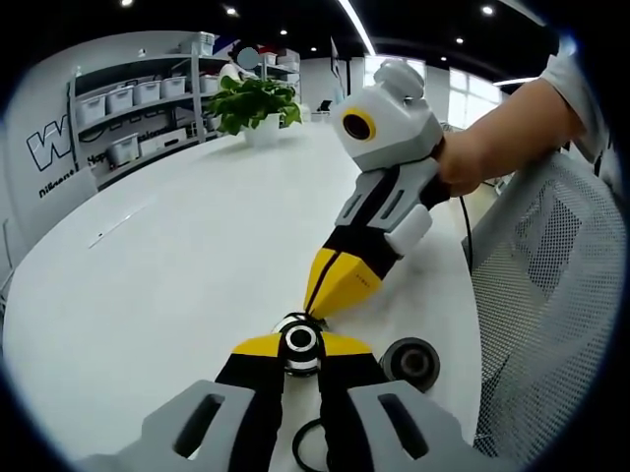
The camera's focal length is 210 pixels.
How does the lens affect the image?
Fisheye distortion with dark corners

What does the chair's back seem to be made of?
Grey mesh

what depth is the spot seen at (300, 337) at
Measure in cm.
12.2 centimetres.

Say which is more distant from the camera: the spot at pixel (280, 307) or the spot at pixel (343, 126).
The spot at pixel (280, 307).

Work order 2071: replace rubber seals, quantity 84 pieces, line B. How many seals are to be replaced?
84 pieces

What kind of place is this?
It looks like an indoor workspace with a large white table and storage shelves.

